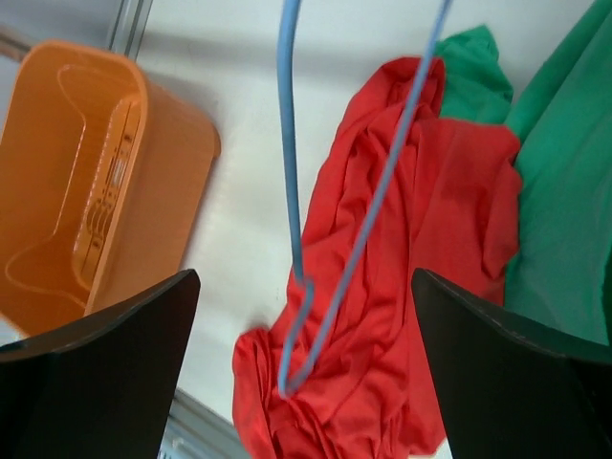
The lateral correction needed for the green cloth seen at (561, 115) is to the right.
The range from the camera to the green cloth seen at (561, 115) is 26.6 cm.
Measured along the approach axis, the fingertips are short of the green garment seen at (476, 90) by 28.8 cm.
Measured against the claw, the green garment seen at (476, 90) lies right.
